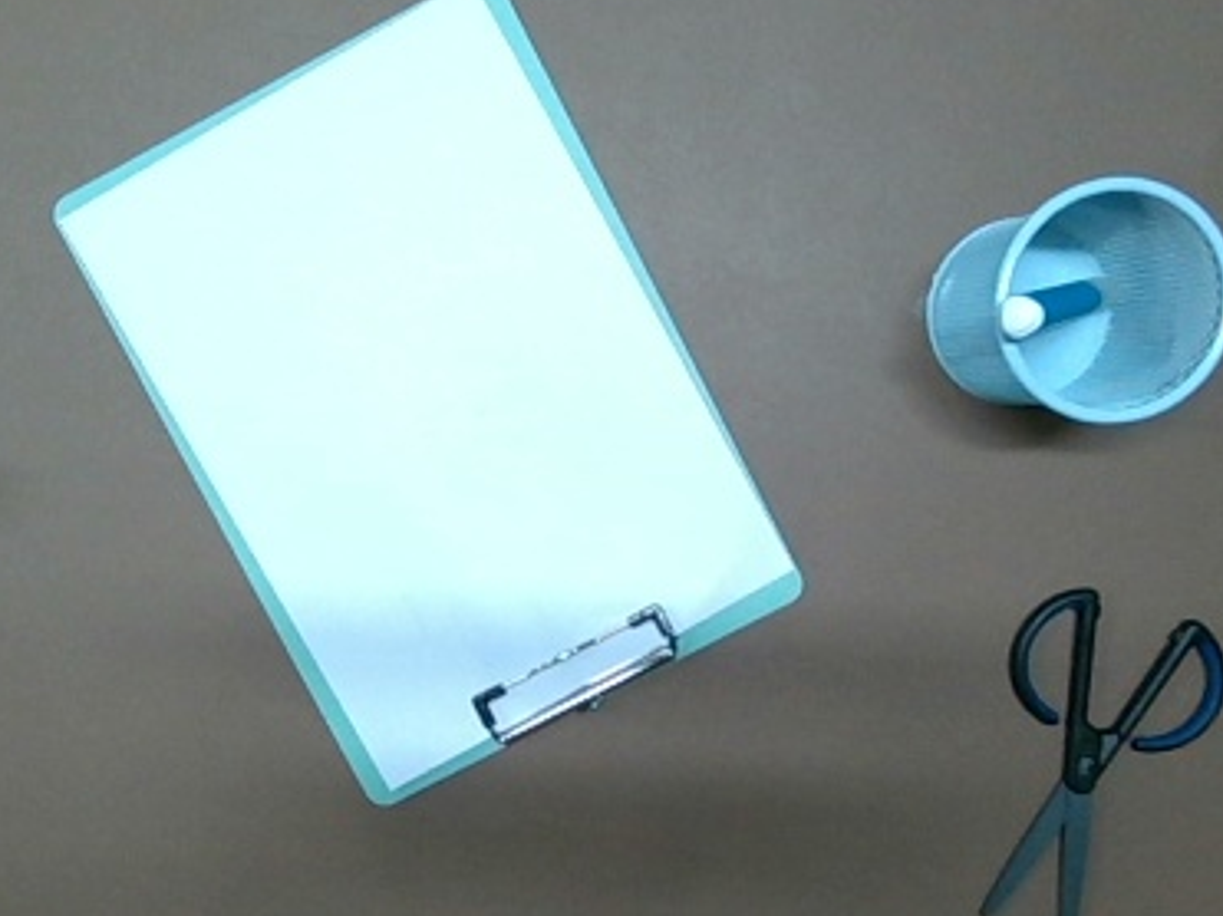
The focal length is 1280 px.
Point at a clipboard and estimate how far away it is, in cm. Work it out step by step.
Location: (423, 387)
Endpoints: (270, 87), (585, 703)
Size in pixels = √((585 − 270)² + (703 − 87)²) = 692 px
True size ≈ 30.7 cm
Distance from the camera = focal length × true size / size in pixels = 1280 × 30.7 / 692 = 56.8 cm
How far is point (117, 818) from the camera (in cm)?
59.3
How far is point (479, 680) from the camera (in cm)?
58.2
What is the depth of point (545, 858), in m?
0.591
